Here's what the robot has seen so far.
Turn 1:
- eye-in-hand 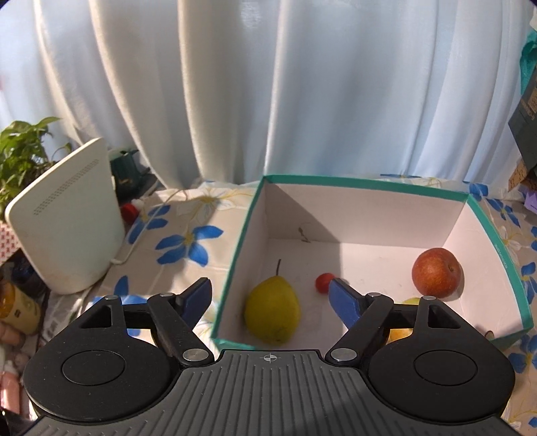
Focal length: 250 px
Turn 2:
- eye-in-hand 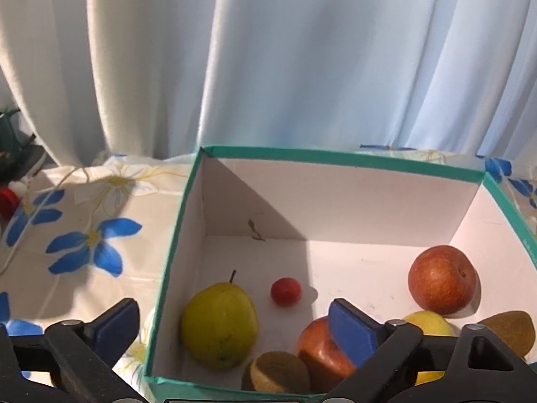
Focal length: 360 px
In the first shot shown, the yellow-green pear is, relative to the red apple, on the left.
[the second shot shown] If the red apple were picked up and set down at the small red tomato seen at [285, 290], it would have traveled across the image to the left.
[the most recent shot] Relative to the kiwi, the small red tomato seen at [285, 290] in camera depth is farther.
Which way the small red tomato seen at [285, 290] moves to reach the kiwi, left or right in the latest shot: right.
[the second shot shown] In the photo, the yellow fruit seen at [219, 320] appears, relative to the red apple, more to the left.
